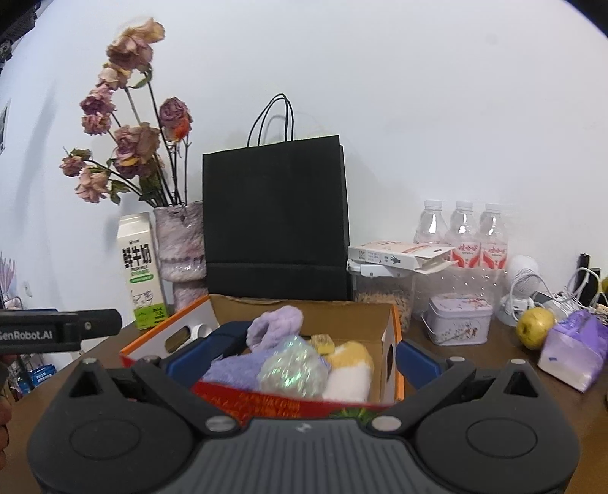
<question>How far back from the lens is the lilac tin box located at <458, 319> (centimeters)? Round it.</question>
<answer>39 cm.</answer>
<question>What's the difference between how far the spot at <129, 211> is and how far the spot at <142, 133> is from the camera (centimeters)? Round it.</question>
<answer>28 cm.</answer>
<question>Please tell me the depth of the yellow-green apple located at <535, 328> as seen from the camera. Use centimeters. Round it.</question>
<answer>32 cm.</answer>
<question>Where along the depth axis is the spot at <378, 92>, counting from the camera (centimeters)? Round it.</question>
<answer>44 cm.</answer>
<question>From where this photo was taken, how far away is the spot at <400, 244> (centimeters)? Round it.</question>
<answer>44 cm.</answer>
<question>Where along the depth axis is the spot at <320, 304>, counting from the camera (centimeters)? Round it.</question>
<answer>44 cm.</answer>
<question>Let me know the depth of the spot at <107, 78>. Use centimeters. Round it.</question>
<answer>31 cm.</answer>
